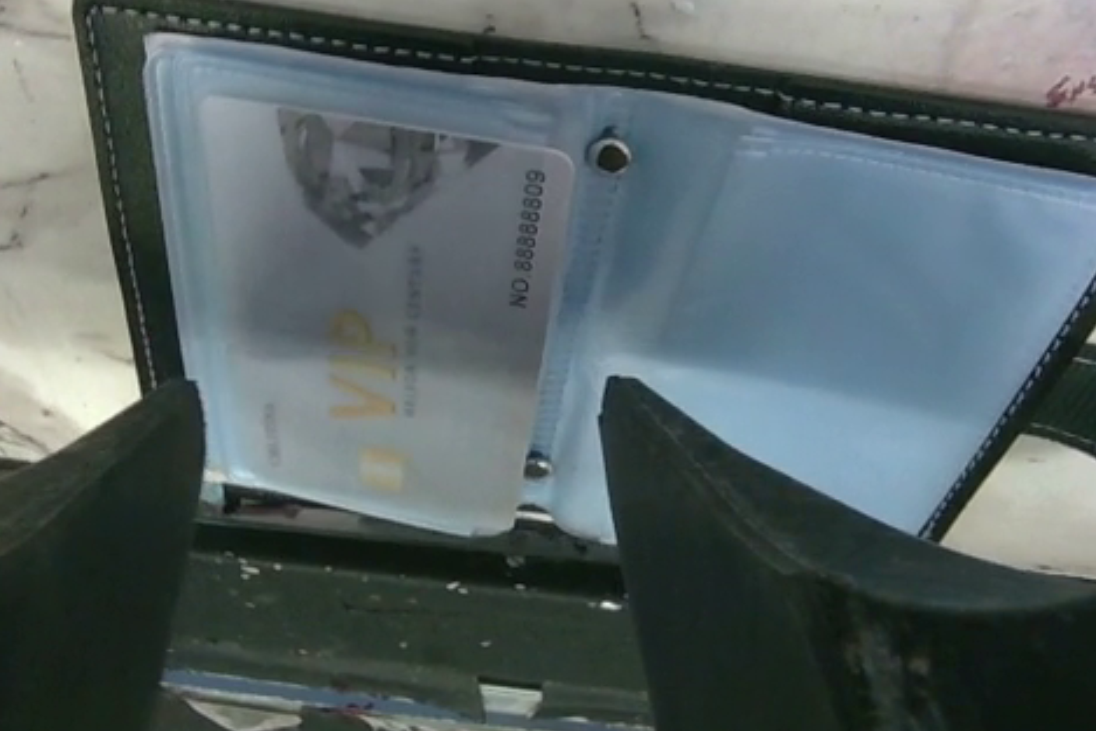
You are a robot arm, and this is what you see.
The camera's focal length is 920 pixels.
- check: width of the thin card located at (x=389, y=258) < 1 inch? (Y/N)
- N
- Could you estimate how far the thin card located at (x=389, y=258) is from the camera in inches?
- 5.9 inches
